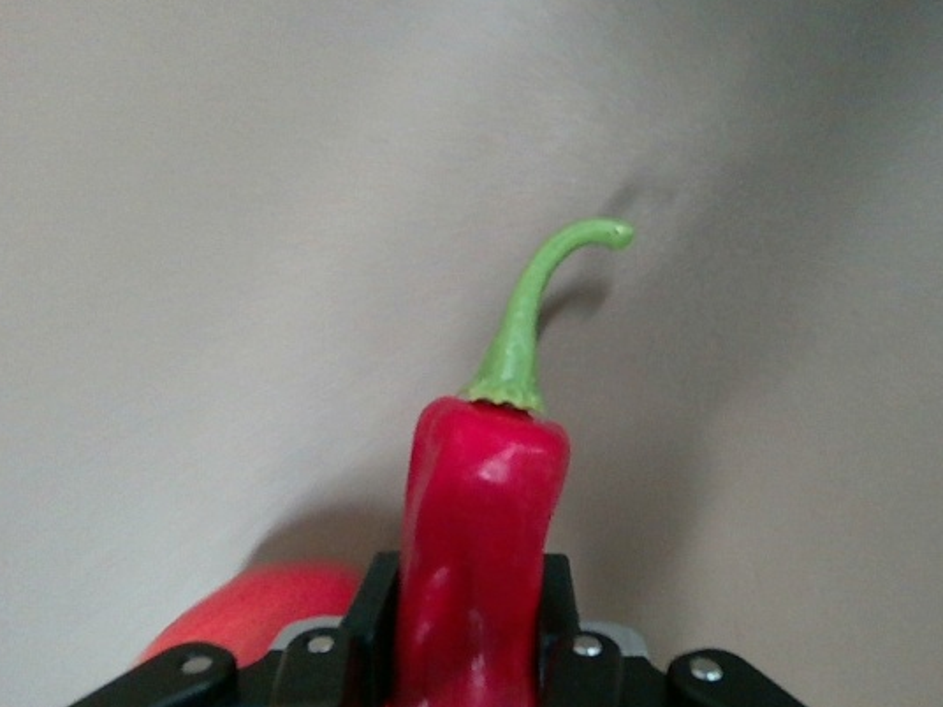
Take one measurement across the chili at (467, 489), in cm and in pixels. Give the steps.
Physical size ≈ 3.1 cm
Edges: (409, 478), (555, 507)
Size in the image = √((555 - 409)² + (507 - 478)²) = 149 px
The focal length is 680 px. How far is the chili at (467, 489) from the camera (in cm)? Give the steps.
Depth = focal length × physical size / size in the image = 680 × 3.1 / 149 = 14.1 cm
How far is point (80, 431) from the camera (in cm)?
20.7
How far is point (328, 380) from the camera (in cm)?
20.1
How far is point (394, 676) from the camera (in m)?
0.14
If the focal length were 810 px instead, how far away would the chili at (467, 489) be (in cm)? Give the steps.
Depth = focal length × physical size / size in the image = 810 × 3.1 / 149 = 16.9 cm
